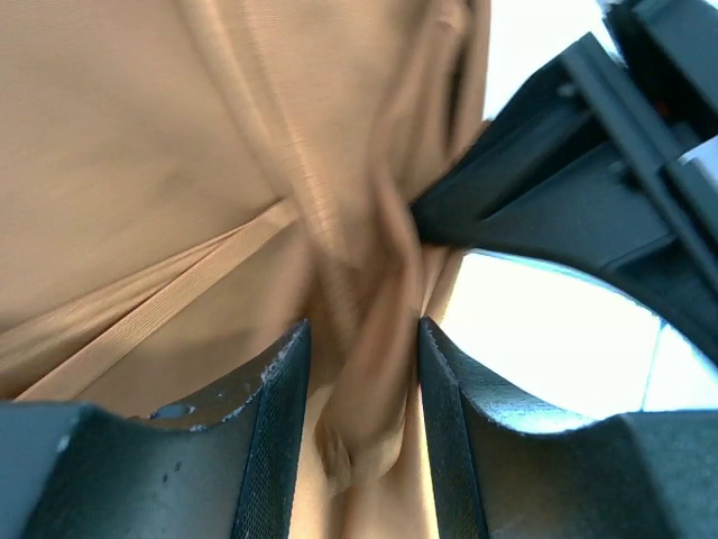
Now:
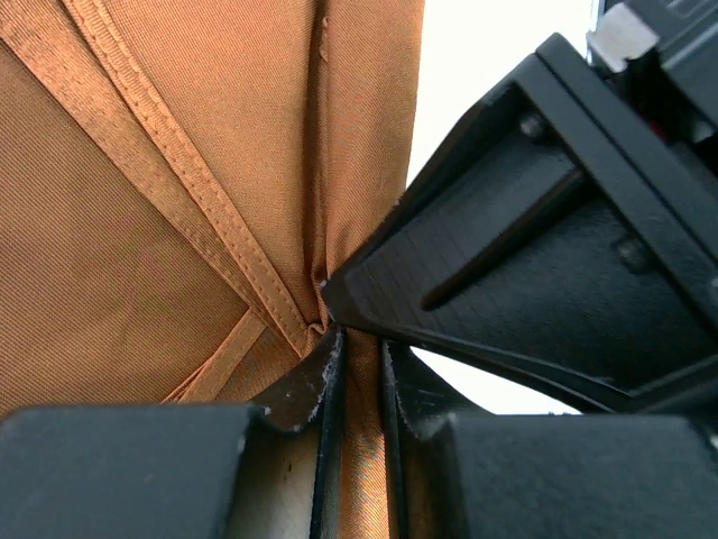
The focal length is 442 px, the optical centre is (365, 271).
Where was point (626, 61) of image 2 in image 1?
moved
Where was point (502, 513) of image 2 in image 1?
on the gripper
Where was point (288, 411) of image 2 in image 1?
on the gripper
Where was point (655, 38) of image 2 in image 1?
out of view
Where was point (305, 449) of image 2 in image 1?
on the gripper
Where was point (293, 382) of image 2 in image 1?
on the gripper
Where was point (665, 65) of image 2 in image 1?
moved
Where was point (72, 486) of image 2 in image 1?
on the gripper
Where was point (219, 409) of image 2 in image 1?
on the gripper
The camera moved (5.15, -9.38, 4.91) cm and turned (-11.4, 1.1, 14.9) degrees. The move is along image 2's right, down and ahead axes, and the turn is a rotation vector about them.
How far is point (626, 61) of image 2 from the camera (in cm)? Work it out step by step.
Match in image 1: it moved, so can't triangulate
Depth by eye ≈ 7.0 cm
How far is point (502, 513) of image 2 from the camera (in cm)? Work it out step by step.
Match in image 1: it moves with the camera, so can't triangulate
Depth by eye ≈ 3.0 cm
